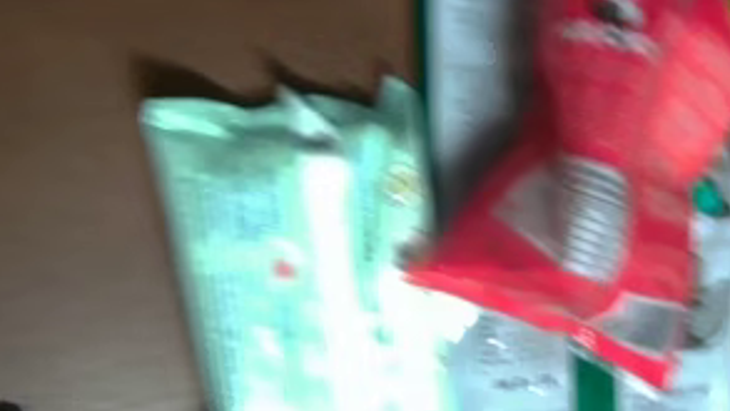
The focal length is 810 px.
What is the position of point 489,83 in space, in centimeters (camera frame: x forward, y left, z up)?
(26.1, -4.1, 4.0)

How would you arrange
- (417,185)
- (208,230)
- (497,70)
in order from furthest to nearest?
1. (497,70)
2. (417,185)
3. (208,230)

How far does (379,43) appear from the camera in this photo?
0.259 metres

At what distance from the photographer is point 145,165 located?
235 mm

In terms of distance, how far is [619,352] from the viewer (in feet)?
0.842

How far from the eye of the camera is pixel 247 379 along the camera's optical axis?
223 millimetres

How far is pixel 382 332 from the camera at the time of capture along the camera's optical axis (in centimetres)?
23.8

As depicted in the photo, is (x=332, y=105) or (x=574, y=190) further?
(x=332, y=105)

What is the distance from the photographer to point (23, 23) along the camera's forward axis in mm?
220

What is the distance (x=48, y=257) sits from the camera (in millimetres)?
227

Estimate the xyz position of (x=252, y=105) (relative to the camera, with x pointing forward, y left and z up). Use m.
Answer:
(0.245, 0.034, 0.030)

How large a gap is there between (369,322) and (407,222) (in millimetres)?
31

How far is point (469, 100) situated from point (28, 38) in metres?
0.131

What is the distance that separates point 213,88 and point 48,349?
0.086m

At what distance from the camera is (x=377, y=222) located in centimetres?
23.3

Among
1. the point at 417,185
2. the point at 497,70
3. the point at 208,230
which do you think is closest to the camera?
the point at 208,230

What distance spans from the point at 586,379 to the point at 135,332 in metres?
0.149

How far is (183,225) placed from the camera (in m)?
0.217

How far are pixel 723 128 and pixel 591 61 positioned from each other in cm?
6.9

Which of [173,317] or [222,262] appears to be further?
[173,317]

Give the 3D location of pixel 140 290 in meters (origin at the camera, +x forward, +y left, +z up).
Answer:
(0.237, 0.064, -0.024)

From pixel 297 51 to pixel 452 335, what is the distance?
10.1cm
